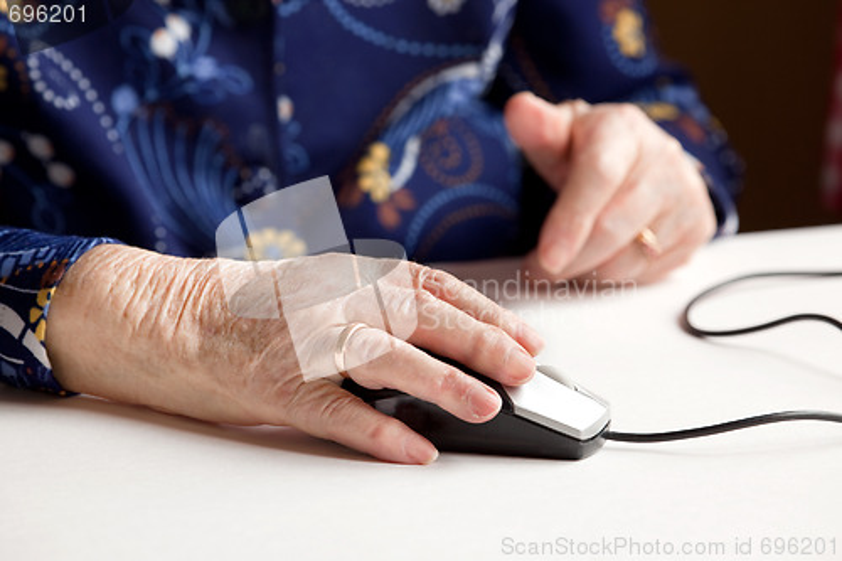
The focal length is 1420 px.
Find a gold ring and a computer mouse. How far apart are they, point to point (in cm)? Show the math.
Gold ring: at (344, 346), depth: about 54.2 cm
Computer mouse: at (514, 425), depth: about 52.6 cm
Difference in the image plane: about 7.0 cm
Depth difference = 54.2 - 52.6 = 1.6 cm
Straight-line distance = sqrt(difference in the image plane^2 + depth difference^2) = sqrt(7.0^2 + 1.6^2) = 7.2 cm
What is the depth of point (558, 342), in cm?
64.0
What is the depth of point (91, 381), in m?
0.581
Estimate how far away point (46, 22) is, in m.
0.666
